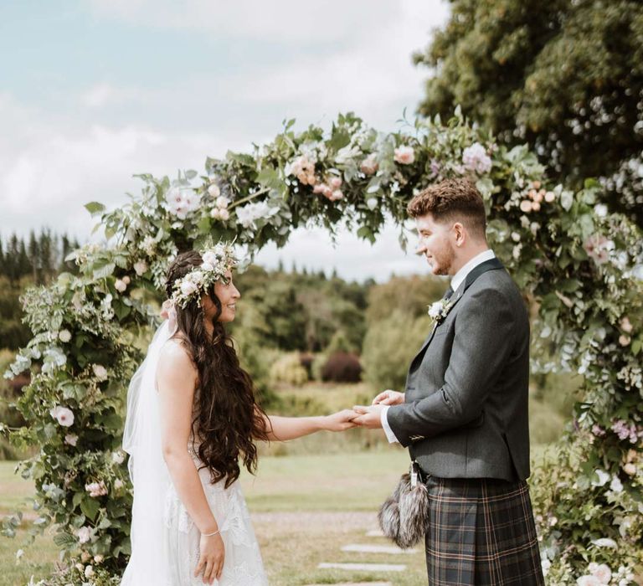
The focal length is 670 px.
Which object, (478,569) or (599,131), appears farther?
(599,131)

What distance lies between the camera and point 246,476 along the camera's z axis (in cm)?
930

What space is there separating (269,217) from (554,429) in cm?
836

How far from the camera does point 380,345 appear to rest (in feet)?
44.4

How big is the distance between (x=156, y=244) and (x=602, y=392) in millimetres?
2672

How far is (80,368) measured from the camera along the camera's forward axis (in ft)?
11.7

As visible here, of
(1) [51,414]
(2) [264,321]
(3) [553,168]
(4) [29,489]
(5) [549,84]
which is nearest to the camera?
(1) [51,414]

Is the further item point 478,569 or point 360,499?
point 360,499

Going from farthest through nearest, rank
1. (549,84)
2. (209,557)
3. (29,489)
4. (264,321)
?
(264,321) → (549,84) → (29,489) → (209,557)

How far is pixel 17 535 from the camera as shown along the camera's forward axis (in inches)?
173

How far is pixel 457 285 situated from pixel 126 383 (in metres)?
2.02

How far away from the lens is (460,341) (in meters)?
2.37

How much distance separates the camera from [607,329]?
3.90 m

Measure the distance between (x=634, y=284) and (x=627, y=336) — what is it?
12.4 inches

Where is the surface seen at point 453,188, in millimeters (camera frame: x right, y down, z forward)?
(496, -392, 2525)

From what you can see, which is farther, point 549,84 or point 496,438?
point 549,84

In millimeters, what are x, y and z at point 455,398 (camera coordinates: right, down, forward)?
(463, 364, 2326)

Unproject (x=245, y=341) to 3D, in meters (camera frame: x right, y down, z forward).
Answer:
(-1.46, 0.95, 12.95)

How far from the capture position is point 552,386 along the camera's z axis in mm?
11086

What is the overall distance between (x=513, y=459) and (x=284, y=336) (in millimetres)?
11506

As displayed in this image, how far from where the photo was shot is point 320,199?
378 cm

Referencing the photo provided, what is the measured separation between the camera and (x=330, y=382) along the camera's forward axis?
536 inches

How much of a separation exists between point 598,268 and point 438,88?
19.2 ft
